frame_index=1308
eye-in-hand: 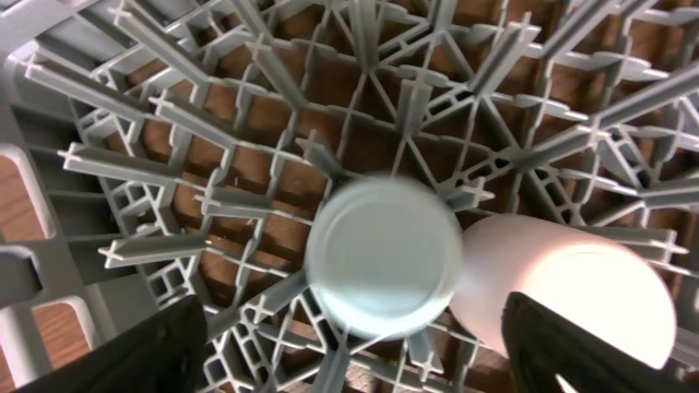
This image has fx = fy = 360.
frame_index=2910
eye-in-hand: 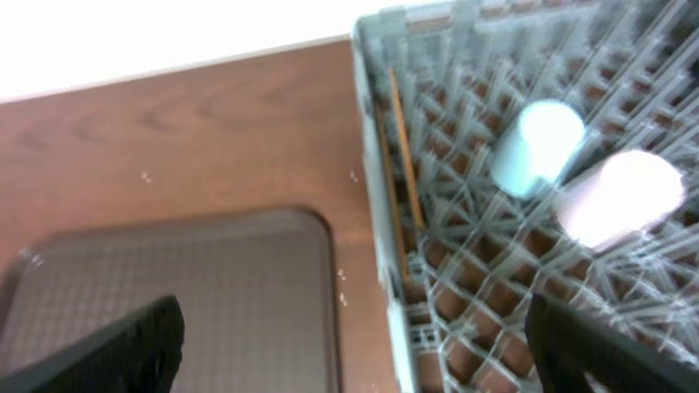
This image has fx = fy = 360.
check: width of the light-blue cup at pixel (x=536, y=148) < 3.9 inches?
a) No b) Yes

b) Yes

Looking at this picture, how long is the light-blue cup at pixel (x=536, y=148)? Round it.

4 inches

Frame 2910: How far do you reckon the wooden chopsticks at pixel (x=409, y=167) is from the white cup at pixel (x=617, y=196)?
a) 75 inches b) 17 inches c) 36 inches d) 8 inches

d) 8 inches

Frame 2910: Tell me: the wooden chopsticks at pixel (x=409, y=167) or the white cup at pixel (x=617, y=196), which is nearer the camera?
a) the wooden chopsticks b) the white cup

b) the white cup

